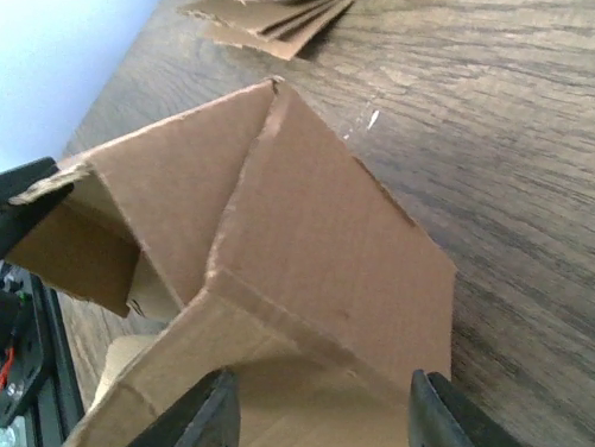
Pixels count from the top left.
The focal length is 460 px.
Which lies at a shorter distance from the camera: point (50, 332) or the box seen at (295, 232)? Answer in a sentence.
Measured from the camera, the closer of point (50, 332) and the box seen at (295, 232) is the box seen at (295, 232).

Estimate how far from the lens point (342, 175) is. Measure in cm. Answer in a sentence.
Point (342, 175) appears at a camera distance of 12.2 centimeters.

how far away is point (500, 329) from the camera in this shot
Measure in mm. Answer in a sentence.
The depth of point (500, 329) is 155 millimeters.

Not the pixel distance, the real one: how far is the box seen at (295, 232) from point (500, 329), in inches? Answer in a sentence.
From the box seen at (295, 232) to point (500, 329) it is 3.8 inches.

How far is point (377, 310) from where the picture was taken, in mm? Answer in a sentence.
Looking through the camera, point (377, 310) is about 114 millimeters away.

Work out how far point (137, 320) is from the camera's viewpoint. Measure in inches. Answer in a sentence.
In this image, the depth of point (137, 320) is roughly 12.6 inches.

